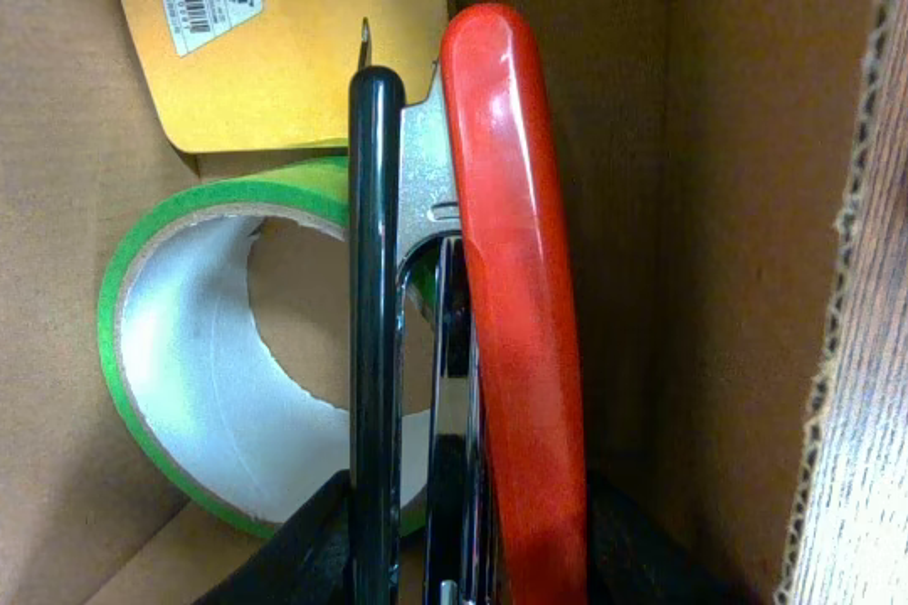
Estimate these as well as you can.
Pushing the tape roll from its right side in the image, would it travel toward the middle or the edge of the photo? the edge
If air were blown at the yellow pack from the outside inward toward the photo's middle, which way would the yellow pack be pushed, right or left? right
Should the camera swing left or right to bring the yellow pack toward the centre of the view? left
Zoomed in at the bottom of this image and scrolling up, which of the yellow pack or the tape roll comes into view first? the tape roll
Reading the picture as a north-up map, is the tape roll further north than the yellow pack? no
